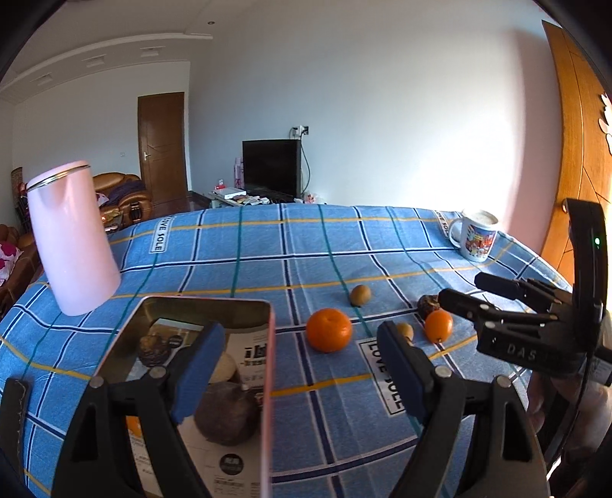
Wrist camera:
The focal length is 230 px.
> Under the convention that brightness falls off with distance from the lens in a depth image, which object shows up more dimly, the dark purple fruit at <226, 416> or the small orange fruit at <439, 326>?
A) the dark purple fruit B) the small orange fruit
B
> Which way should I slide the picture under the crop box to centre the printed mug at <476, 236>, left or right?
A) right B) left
B
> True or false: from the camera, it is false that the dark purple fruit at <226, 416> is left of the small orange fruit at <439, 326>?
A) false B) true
A
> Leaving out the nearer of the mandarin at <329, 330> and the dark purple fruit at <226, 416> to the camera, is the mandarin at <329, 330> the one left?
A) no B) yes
B
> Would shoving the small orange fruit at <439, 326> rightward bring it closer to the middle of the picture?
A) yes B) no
B
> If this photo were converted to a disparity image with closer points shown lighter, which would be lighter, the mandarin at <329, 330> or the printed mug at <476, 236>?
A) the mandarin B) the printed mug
A
